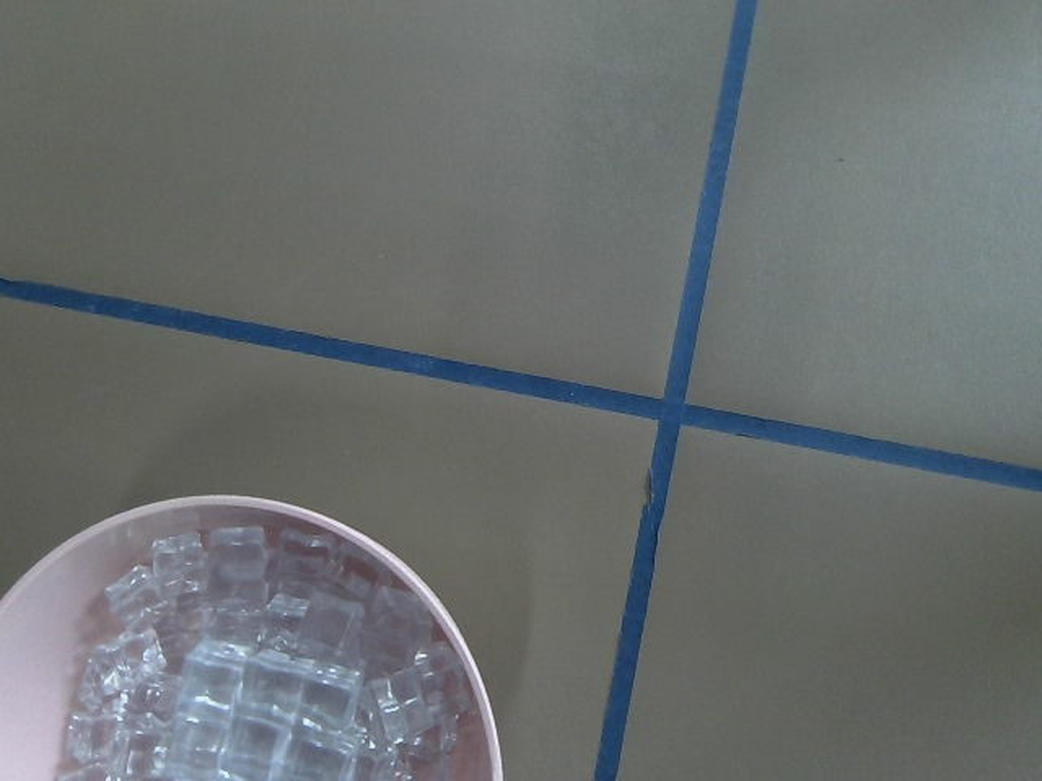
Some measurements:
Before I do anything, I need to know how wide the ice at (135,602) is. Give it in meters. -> 0.022 meters
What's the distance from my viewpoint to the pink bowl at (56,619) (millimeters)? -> 295 millimeters
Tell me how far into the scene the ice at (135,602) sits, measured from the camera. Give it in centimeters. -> 30.9 centimeters
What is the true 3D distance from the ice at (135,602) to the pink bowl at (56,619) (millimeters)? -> 28 millimeters
